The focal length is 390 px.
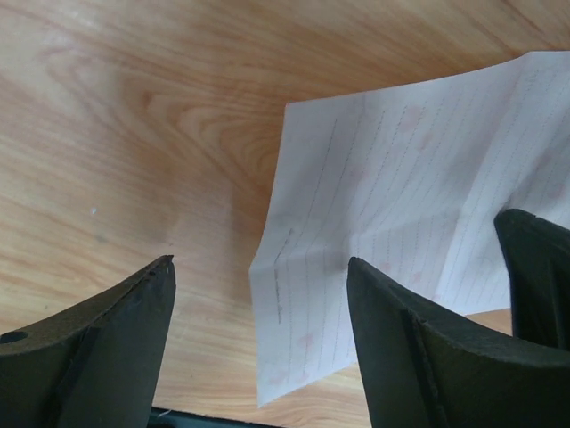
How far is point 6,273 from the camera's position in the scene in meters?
0.151

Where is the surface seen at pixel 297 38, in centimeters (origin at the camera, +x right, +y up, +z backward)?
(0.4, 5.6, -12.4)

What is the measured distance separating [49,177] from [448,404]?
13.8cm

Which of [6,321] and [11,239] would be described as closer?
[11,239]

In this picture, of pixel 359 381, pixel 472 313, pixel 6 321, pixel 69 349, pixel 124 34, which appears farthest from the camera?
pixel 359 381

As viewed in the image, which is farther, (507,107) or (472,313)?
(472,313)

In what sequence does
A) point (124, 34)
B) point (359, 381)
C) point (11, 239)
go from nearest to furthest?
point (124, 34)
point (11, 239)
point (359, 381)

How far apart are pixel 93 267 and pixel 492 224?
0.184 metres

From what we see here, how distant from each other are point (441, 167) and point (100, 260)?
5.80 inches

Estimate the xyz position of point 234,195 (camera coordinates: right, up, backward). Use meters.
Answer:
(-0.020, 0.007, -0.152)

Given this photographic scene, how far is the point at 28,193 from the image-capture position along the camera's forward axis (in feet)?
0.441

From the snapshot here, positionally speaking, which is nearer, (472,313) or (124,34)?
(124,34)

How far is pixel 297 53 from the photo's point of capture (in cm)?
12.7

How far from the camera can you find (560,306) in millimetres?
145

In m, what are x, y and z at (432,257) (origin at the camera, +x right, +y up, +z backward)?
(0.072, -0.021, -0.192)

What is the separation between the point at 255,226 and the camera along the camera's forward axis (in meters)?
0.162

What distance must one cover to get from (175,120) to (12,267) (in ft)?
0.308

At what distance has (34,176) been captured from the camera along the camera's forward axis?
0.131 meters

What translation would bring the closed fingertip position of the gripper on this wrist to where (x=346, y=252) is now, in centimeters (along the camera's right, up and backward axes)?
(3.8, 0.1, -2.7)

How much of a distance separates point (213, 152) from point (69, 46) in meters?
0.055

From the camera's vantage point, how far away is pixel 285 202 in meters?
0.156

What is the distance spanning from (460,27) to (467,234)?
0.317 feet

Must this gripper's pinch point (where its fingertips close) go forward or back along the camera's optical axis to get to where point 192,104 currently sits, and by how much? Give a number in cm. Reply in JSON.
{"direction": "back", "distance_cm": 2.0}

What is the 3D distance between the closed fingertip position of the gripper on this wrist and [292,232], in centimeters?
2.3

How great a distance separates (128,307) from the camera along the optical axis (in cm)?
9.2

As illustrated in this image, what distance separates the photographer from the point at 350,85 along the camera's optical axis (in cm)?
13.6

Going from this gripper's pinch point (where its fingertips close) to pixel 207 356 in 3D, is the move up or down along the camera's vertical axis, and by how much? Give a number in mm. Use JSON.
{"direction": "down", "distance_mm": 58}
